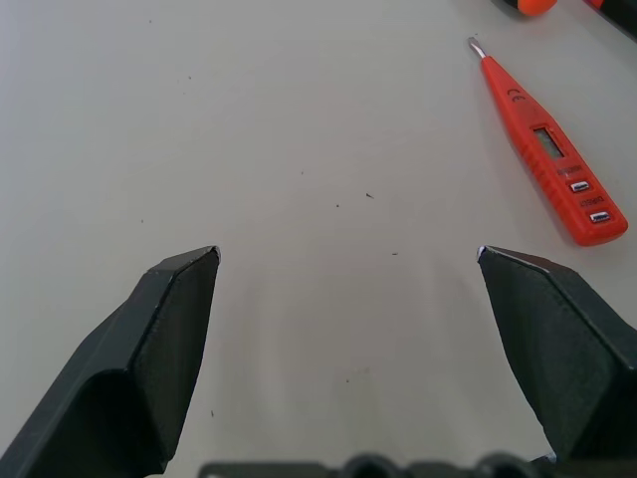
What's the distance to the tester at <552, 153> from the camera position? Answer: Roughly 15.9 cm
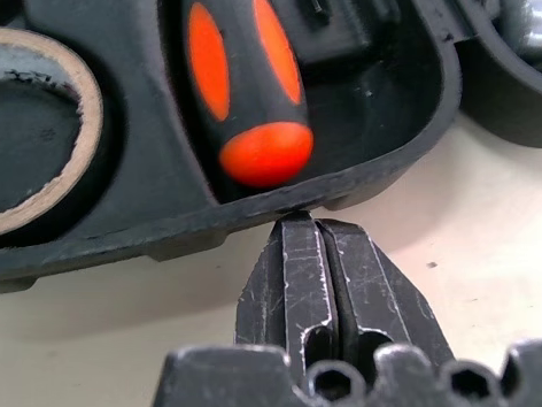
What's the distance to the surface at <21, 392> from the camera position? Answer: Roughly 10.6 cm
